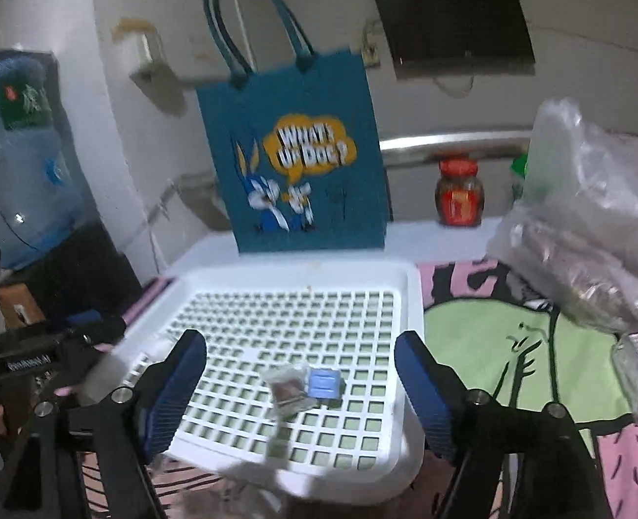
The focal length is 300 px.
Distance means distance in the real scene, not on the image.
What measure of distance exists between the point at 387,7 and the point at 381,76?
14.96 inches

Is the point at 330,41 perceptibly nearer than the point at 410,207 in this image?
No

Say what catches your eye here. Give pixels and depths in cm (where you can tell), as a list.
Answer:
- teal cartoon tote bag (297, 160): 44.3 cm
- blue clip (324, 384): 20.1 cm
- water bottle (12, 170)
- white slotted tray (311, 276): 36.2 cm
- red-lidded jar (459, 195): 42.2 cm

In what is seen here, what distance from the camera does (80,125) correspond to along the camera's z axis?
0.440m

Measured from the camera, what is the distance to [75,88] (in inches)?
15.53

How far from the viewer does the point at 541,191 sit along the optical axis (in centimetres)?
27.5

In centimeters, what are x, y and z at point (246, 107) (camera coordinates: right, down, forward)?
(-11.0, -23.6, 41.7)

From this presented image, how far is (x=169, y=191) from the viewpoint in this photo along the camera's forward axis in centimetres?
57.8

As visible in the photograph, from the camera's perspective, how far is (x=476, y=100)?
1224 mm

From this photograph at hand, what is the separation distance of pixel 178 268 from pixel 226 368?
0.322 m

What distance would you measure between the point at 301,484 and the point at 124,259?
2.040 feet

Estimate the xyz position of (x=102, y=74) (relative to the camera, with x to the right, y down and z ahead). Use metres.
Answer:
(-0.398, -0.348, 0.375)

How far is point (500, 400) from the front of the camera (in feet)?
0.609

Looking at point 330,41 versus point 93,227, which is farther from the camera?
point 330,41

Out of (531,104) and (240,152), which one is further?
(531,104)

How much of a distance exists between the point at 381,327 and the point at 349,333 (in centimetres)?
3.1

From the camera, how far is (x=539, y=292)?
0.896ft

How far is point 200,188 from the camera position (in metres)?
0.597
